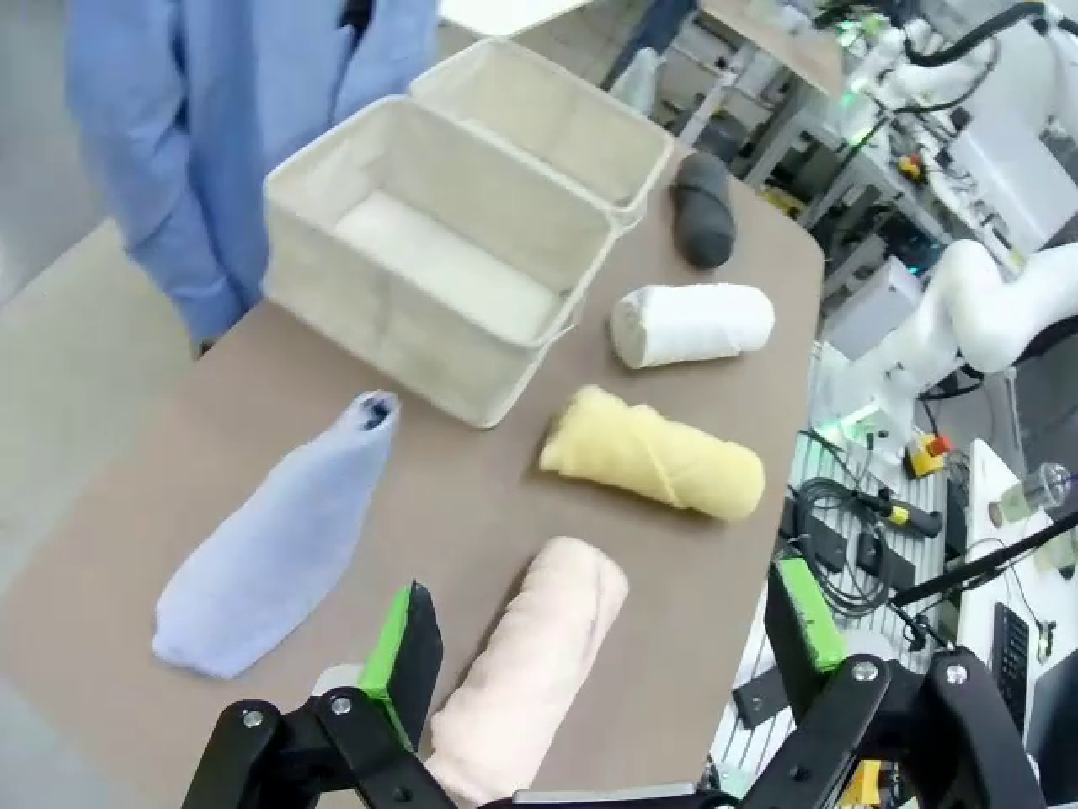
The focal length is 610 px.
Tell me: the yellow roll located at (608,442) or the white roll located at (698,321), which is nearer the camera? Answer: The yellow roll
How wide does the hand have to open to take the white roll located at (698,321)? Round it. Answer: 9 centimeters
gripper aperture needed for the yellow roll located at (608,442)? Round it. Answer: 7 centimeters
